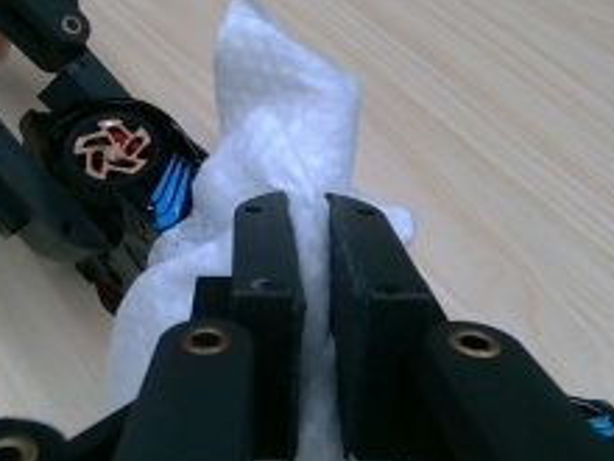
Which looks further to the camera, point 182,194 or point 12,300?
point 12,300

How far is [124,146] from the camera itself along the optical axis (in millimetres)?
133

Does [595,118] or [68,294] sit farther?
[595,118]

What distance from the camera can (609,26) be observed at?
0.318m

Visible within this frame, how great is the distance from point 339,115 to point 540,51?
0.738ft

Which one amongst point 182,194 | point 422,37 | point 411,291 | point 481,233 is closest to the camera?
point 411,291

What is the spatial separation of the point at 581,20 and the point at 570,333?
188mm

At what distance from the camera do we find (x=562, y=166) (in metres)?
0.248

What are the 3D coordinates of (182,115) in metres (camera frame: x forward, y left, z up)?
(0.229, 0.048, 0.044)

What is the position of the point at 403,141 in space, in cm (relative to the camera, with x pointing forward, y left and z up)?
(24.1, -3.7, 3.5)

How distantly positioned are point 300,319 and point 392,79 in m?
0.206

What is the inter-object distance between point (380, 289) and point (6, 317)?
13.5 cm

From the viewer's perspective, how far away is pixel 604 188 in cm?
24.4

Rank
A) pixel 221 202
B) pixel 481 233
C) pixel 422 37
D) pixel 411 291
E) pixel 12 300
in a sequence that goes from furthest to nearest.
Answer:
pixel 422 37
pixel 481 233
pixel 12 300
pixel 221 202
pixel 411 291

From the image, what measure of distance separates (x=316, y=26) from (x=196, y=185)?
18.9cm

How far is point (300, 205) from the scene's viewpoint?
99mm

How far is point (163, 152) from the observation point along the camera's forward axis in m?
0.136

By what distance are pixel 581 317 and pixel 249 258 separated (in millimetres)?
160

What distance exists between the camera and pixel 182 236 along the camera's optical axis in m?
0.112

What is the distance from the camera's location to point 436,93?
263 millimetres

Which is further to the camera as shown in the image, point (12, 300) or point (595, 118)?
point (595, 118)

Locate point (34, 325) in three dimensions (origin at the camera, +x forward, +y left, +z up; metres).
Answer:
(0.169, 0.078, -0.027)

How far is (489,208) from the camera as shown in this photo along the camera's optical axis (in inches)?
8.97
